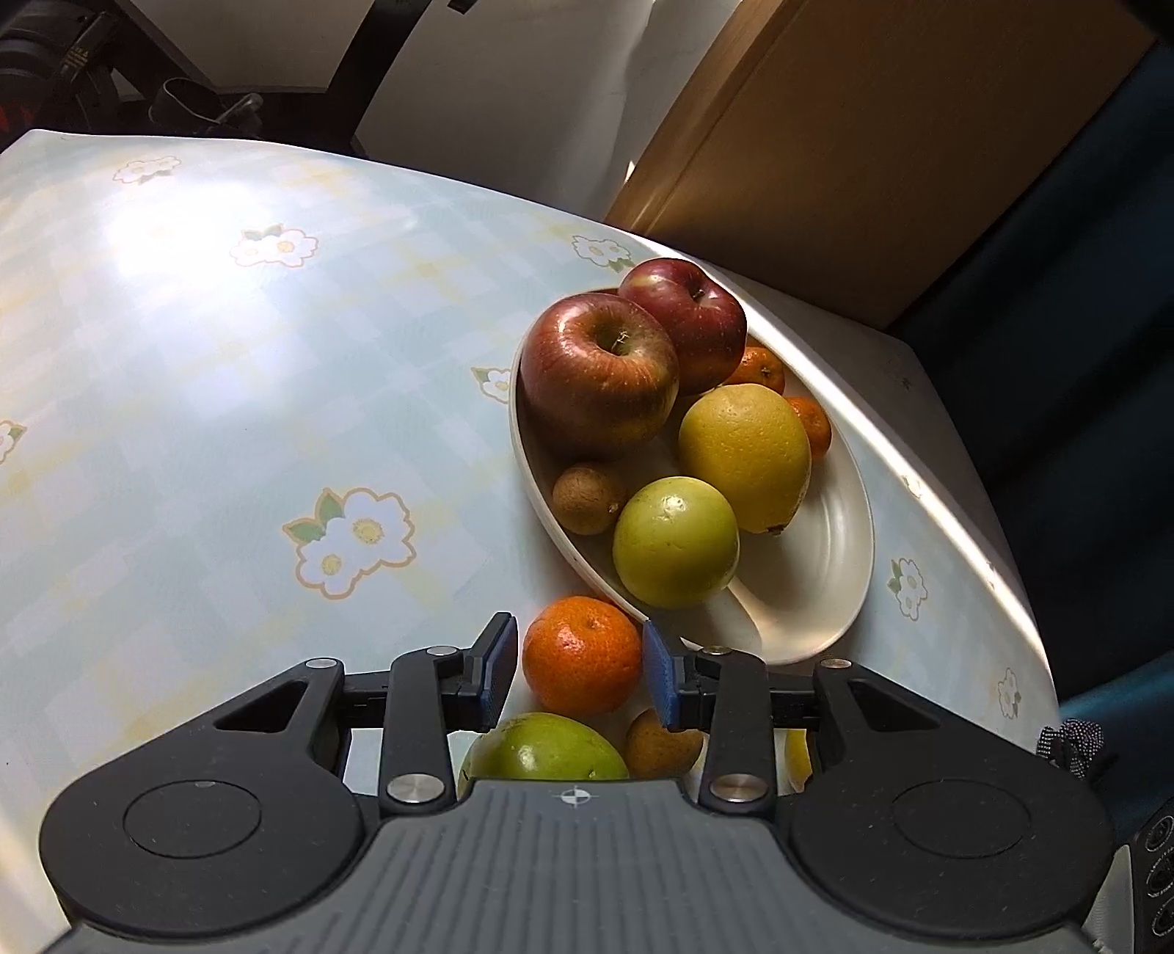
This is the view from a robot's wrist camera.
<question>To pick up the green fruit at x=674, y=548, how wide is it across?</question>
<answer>4.4 cm</answer>
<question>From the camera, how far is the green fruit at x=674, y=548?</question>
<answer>17.7 cm</answer>
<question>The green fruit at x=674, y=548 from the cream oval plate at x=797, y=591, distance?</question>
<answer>10.1 cm</answer>
